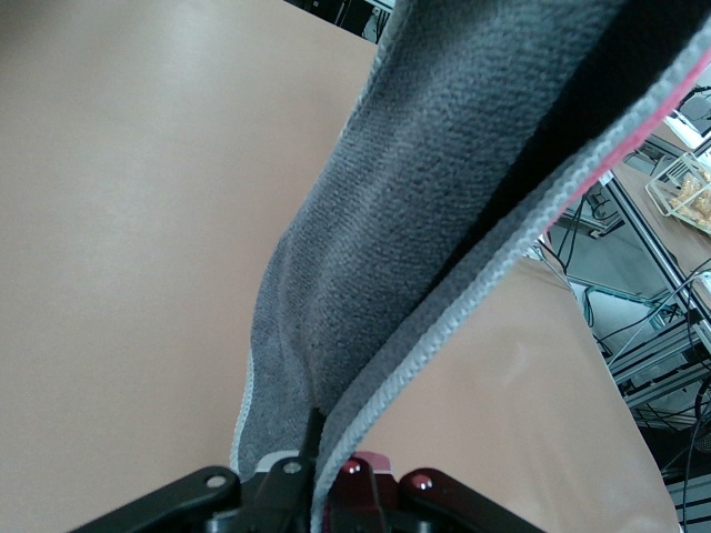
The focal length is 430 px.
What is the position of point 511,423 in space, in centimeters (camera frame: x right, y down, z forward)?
(22.1, 22.1, 62.2)

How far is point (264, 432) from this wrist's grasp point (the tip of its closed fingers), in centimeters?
5.6

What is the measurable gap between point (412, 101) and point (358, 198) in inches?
1.41

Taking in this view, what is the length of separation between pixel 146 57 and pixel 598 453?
102.7cm

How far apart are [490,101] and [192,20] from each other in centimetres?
106.7

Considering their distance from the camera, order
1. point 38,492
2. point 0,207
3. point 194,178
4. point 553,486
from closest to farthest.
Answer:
1. point 38,492
2. point 0,207
3. point 553,486
4. point 194,178

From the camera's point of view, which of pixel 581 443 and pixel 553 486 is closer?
pixel 553 486

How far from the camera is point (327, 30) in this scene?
1253mm

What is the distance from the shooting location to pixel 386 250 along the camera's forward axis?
135mm

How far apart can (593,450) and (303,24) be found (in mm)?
1228

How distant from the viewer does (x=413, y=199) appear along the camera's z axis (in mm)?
126

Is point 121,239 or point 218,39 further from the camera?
point 218,39

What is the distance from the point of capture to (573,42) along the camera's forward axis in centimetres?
9.6

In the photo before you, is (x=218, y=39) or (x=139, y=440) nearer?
(x=139, y=440)

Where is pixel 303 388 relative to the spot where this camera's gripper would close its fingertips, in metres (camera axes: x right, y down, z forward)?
(-0.013, -0.014, 0.015)

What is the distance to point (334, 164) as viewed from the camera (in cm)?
15.8

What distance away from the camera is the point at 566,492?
0.587 m

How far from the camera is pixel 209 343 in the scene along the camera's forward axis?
49.6 centimetres

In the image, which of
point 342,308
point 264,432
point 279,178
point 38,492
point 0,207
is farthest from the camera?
point 279,178

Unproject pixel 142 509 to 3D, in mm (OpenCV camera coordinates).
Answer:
(-50, 55, 98)

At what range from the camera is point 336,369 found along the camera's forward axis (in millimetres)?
156

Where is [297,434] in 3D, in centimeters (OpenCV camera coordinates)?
(-2.7, 7.0, 18.4)

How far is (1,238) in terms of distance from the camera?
1.531ft

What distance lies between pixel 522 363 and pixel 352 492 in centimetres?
67.6

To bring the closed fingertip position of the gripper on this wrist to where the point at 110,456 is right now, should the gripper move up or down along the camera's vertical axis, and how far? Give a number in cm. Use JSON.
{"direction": "down", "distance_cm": 10.6}

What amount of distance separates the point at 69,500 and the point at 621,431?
0.775 metres

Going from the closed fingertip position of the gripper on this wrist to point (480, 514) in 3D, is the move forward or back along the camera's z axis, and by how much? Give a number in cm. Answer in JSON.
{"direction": "back", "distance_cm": 6.8}
